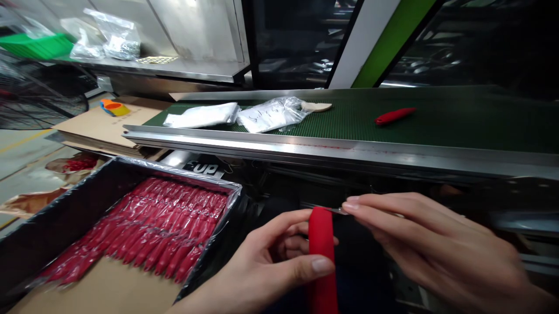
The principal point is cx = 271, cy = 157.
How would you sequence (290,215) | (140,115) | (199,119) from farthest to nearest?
1. (140,115)
2. (199,119)
3. (290,215)

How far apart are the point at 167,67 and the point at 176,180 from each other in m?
0.661

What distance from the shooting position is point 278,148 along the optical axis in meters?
0.360

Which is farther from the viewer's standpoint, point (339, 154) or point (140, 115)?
point (140, 115)

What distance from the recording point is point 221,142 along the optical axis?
1.473 feet

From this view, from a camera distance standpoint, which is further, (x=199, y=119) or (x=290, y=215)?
(x=199, y=119)

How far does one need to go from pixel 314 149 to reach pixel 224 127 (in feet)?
1.078

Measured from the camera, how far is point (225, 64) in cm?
54.7

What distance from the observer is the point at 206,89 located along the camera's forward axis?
28.00 inches

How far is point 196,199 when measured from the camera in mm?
552

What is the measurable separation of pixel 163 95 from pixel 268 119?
851 millimetres

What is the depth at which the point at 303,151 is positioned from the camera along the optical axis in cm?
34.8

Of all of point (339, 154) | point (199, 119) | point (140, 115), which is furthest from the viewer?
point (140, 115)

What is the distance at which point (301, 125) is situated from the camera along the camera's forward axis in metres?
0.433

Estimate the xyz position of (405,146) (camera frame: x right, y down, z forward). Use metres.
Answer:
(0.306, -0.034, 0.317)

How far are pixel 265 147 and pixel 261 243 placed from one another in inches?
11.12

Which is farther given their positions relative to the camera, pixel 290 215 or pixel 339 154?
pixel 339 154

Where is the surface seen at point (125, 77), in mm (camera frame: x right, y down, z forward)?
(-820, -603, 780)

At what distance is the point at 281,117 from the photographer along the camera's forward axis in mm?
452

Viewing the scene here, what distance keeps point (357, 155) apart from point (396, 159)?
0.251 ft

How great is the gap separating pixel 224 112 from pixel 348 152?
41.6cm

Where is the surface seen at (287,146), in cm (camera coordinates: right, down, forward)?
(4.3, -4.0, 36.5)

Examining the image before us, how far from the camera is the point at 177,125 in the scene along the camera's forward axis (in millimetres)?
491
